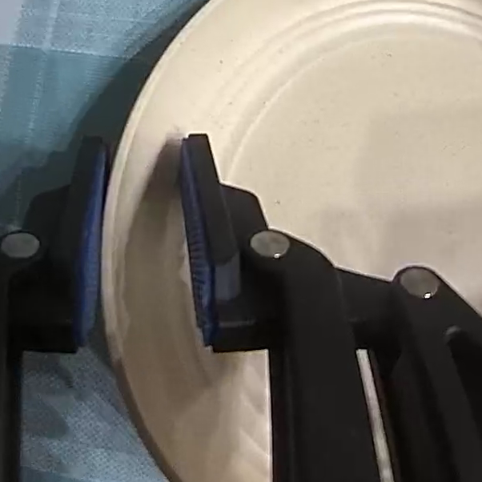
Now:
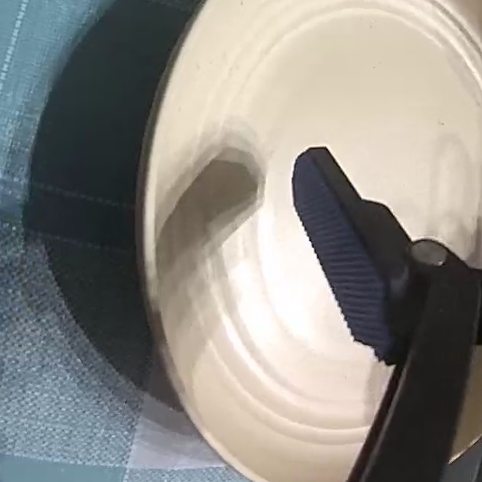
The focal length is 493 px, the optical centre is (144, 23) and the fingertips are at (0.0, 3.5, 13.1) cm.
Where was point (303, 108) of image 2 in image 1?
[313, 153]
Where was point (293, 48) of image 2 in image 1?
[294, 93]
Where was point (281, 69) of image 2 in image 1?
[282, 117]
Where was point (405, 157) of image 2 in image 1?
[457, 172]
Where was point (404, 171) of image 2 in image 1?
[458, 184]
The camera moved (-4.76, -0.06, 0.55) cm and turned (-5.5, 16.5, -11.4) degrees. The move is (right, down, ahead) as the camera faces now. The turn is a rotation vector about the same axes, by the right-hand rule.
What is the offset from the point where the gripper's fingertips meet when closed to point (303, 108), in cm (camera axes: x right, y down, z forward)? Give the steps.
Match in image 1: (313, 153)
Lens distortion: significant, but it mostly cancels in the depth
Corrected for the turn = (313, 153) rotated by (5.5, -16.5, 11.4) degrees = (142, 114)
Parallax in x = 142 − 303 = -161 px
Pixels from centre = 142 − 144 = -2 px
Depth = (focal length × move right − pixels from centre × move ahead) ÷ parallax = (493 × (-4.76) − (-2) × 0.55) ÷ (-161) = (-2346.68 − (-1.1)) ÷ (-161) = -2345.58 ÷ (-161) = 14.6 cm
Right of the camera ≈ 4.9 cm
Down from the camera ≈ 2.6 cm
From the fingertips = (right, down, depth) − fingertips = (4.9, 2.6, 14.6) − (0.0, 3.5, 13.1) = (4.9, -0.9, 1.5) cm
Would closing now pinch that exact spot? no
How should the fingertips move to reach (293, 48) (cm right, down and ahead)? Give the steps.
Match in image 1: (294, 93)
Lens distortion: small
Corrected for the turn = (294, 93) rotated by (5.5, -16.5, 11.4) degrees = (137, 56)
Parallax in x = 137 − 293 = -156 px
Pixels from centre = 137 − 144 = -7 px
Depth = (focal length × move right − pixels from centre × move ahead) ÷ parallax = (493 × (-4.76) − (-7) × 0.55) ÷ (-156) = (-2346.68 − (-3.85)) ÷ (-156) = -2342.83 ÷ (-156) = 15.0 cm
Right of the camera = (x − centre x) × depth ÷ focal length = (293 − 144) × 15.0 ÷ 493 = 4.5 cm
Down from the camera = (y − centre y) × depth ÷ focal length = (48 − 23) × 15.0 ÷ 493 = 0.8 cm
From the fingertips = (right, down, depth) − fingertips = (4.5, 0.8, 15.0) − (0.0, 3.5, 13.1) = (4.5, -2.7, 1.9) cm
Would closing now pinch that exact spot? no
